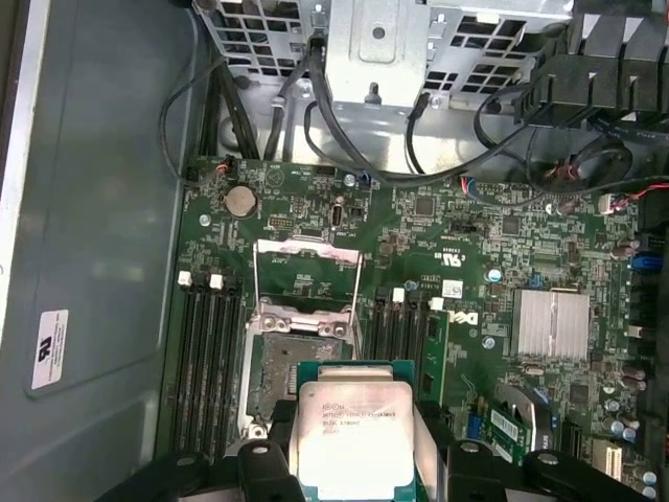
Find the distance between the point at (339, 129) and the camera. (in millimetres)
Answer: 221
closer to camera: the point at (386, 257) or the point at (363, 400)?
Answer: point at (363, 400)
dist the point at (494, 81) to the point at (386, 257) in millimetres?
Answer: 136
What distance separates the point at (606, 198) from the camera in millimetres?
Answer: 269
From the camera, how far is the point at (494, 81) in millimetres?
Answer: 269
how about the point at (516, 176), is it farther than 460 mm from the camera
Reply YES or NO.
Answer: NO
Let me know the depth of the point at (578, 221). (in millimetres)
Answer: 274
